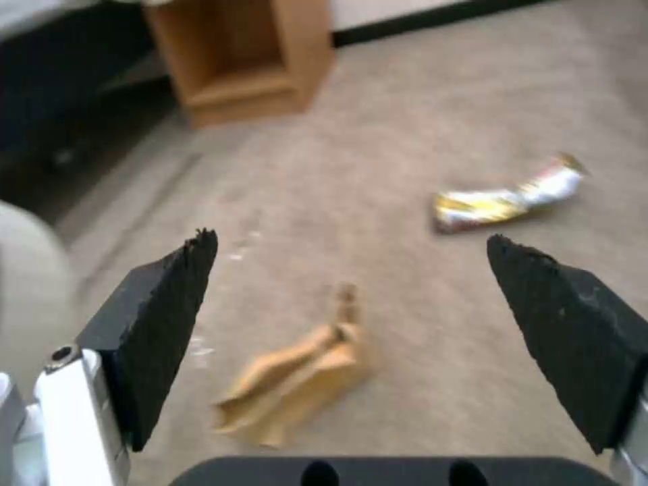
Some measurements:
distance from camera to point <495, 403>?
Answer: Somewhere near 34.2 centimetres.
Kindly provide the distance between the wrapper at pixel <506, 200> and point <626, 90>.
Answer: It's about 37.0 centimetres.
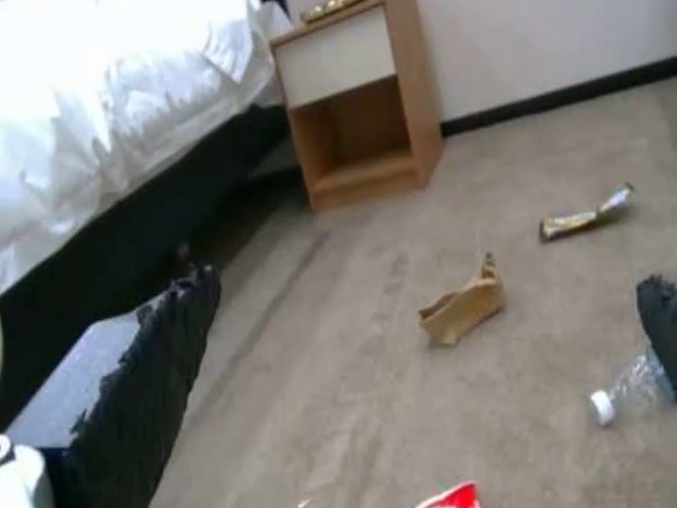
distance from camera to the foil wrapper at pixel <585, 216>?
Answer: Somewhere near 105.6 centimetres.
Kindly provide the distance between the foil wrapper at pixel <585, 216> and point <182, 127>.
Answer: It's about 97.6 centimetres.
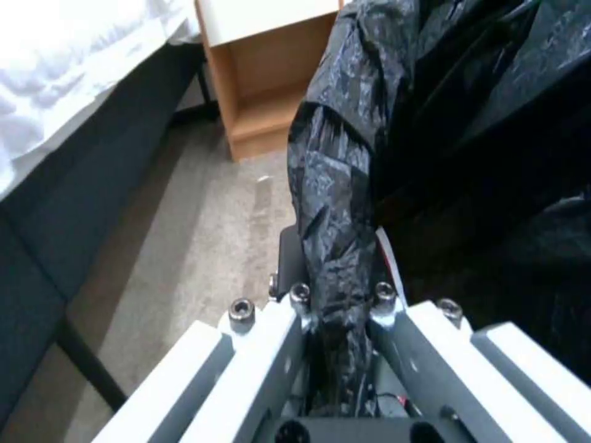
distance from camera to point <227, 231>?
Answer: Somewhere near 77.3 centimetres.
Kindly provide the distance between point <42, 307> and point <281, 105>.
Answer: It's about 82.7 centimetres.
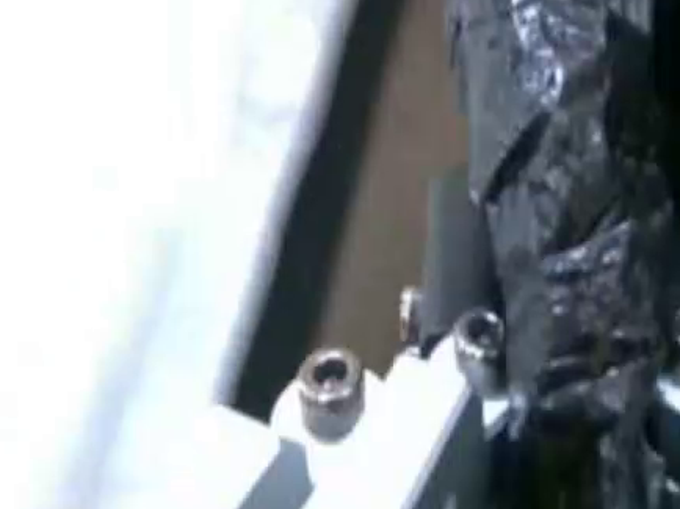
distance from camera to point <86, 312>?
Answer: Somewhere near 27.0 centimetres.
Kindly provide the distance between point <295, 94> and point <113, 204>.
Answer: It's about 14.8 centimetres.
